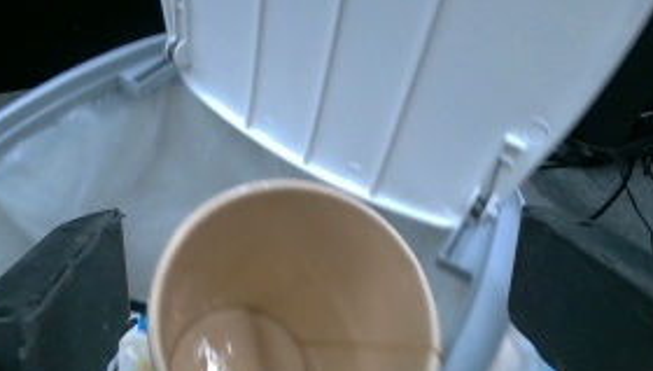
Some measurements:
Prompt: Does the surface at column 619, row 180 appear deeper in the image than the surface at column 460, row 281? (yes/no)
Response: yes

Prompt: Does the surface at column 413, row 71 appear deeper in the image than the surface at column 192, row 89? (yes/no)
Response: no

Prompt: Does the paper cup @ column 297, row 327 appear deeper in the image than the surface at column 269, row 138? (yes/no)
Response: no

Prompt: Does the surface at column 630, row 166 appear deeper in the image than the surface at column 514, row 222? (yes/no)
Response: yes

